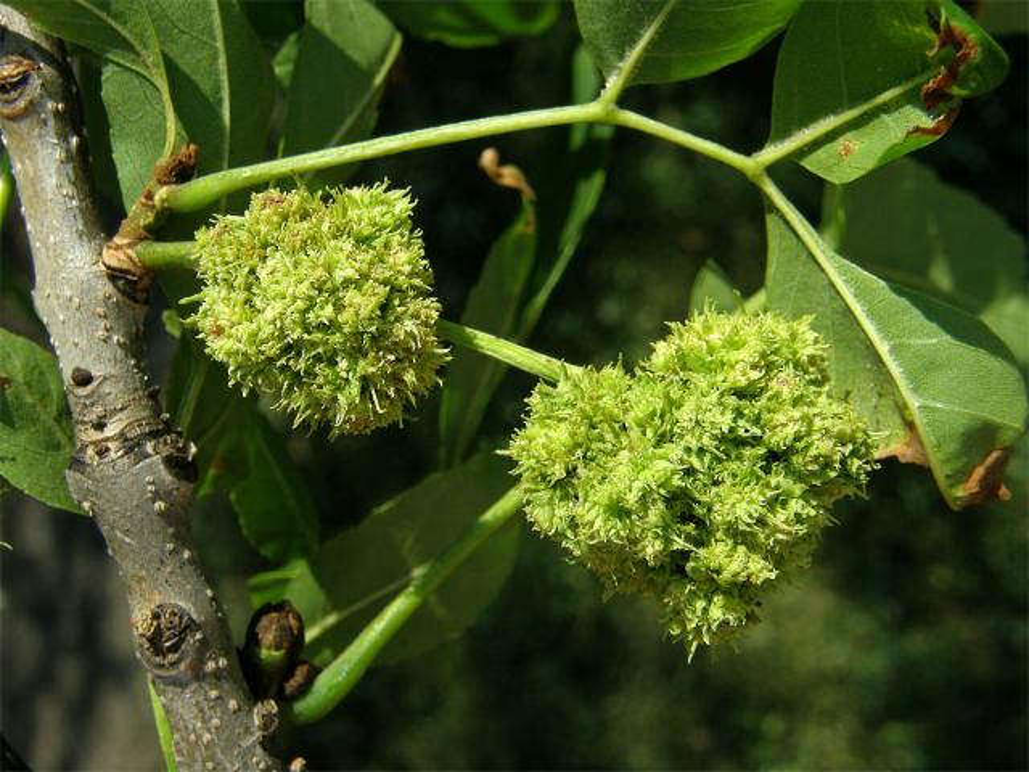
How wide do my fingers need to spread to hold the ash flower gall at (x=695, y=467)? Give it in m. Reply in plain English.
About 0.026 metres.
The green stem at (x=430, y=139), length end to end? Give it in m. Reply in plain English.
It measures roughly 0.046 metres.
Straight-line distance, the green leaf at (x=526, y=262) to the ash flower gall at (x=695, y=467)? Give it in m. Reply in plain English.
~0.040 metres
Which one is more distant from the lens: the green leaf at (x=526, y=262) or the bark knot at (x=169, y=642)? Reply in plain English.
The green leaf is deeper.
